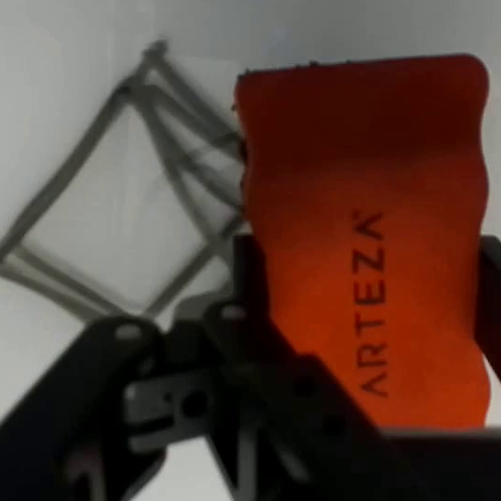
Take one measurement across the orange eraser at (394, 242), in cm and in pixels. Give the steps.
Real size ≈ 5.1 cm
Opposite edges: (256, 242), (477, 242)
Size in the image = 477 - 256 = 221 px
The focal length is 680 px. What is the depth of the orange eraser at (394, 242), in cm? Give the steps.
Distance = focal length * real size / size in the image = 680 * 5.1 / 221 = 15.7 cm
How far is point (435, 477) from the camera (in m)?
0.088
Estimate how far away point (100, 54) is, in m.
0.215
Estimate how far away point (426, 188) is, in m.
0.155
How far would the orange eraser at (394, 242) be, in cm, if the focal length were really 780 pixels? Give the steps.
Distance = focal length * real size / size in the image = 780 * 5.1 / 221 = 18.0 cm
